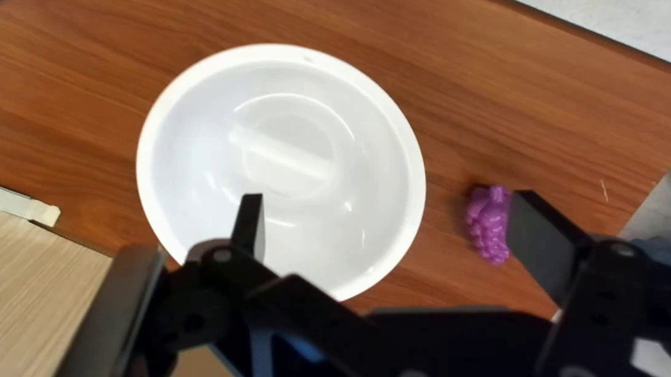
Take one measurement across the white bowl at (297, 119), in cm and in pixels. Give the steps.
Physical size: about 21.7 cm
Opposite edges: (140, 132), (426, 198)
Size in pixels = sqrt((426 - 140)^2 + (198 - 132)^2) = 294 px
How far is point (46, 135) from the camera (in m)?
0.434
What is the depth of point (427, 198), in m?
0.400
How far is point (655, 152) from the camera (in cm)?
35.8
